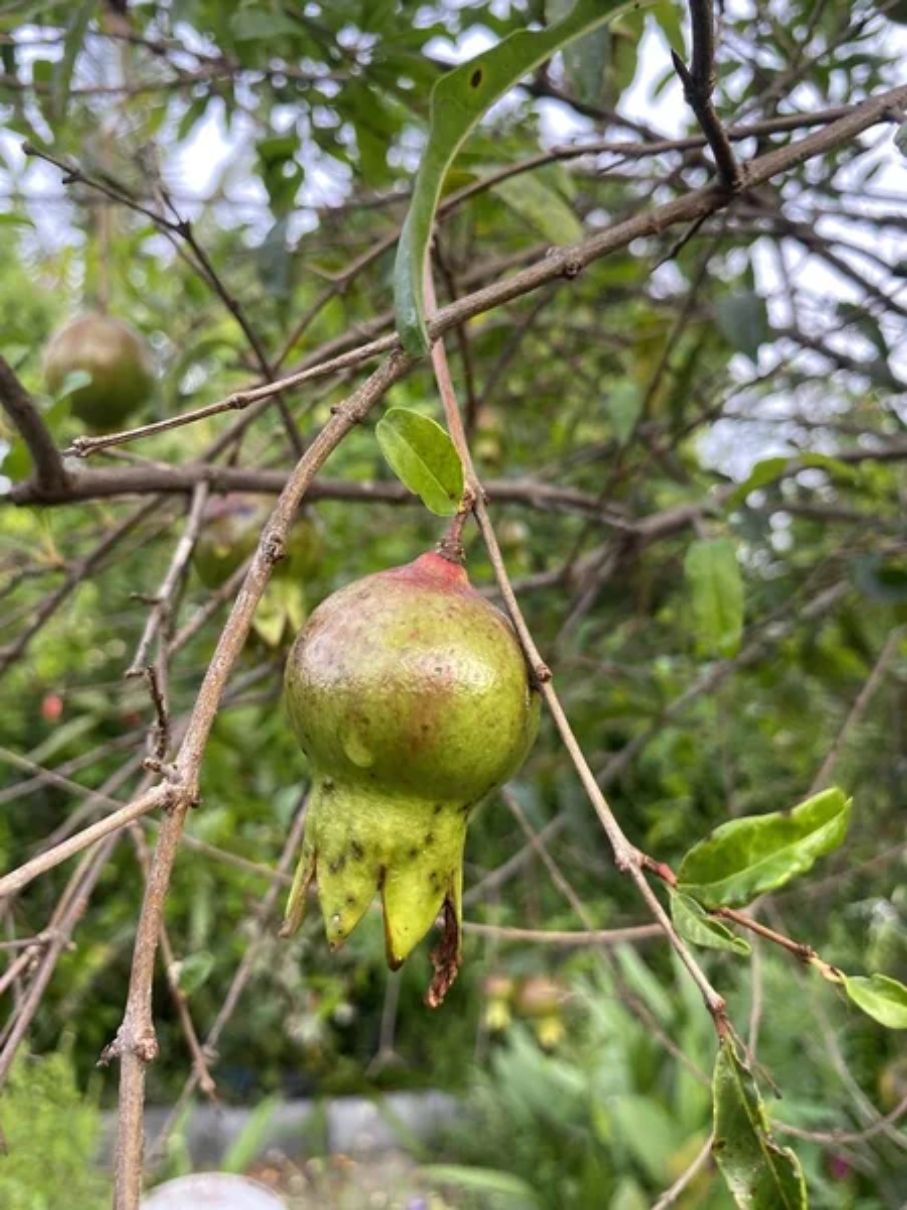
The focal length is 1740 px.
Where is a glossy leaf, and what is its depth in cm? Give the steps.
Position in the image: (762, 852)
Edge pixels: (682, 890), (849, 809)
Size in the image = √((849 − 682)² + (890 − 809)²) = 186 px
Actual size ≈ 3.5 cm
Depth = focal length × actual size / size in the image = 1740 × 3.5 / 186 = 32.7 cm
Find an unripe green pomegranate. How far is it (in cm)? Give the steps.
Position in the image: (402, 749)
Edge pixels: (390, 962), (426, 555)
Size in the image = √((426 − 390)² + (962 − 555)²) = 409 px
Actual size ≈ 8.0 cm
Depth = focal length × actual size / size in the image = 1740 × 8.0 / 409 = 34.0 cm
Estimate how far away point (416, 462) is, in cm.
34.8
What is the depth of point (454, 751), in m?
0.333
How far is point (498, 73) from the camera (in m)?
0.326
